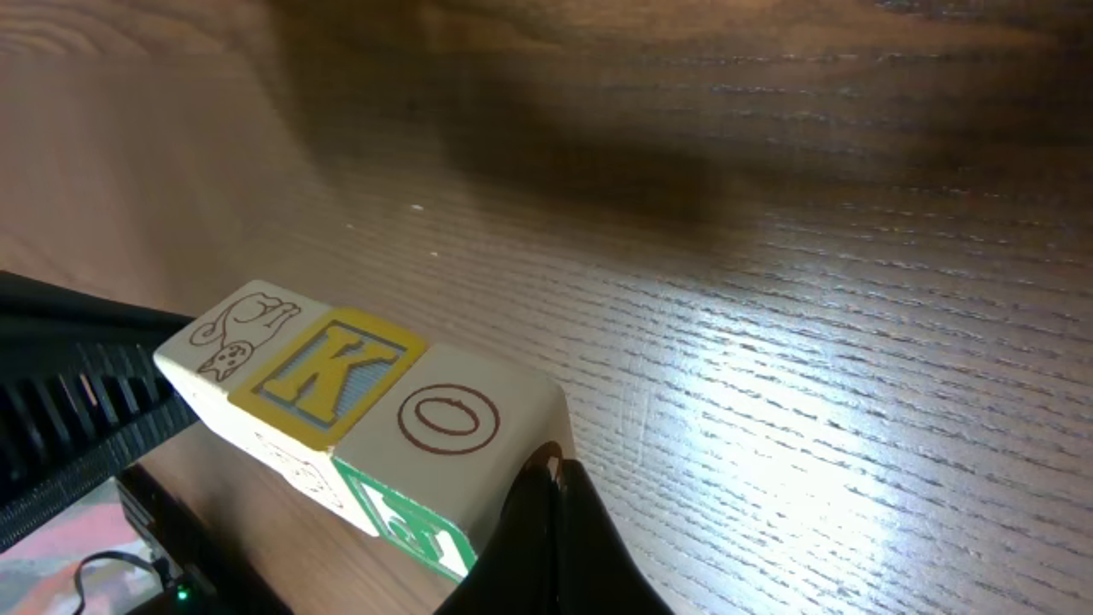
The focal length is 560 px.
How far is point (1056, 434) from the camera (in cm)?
10.6
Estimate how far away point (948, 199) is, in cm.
10.6
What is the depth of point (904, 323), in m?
0.116
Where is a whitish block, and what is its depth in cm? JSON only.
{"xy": [434, 451], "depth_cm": 9.2}
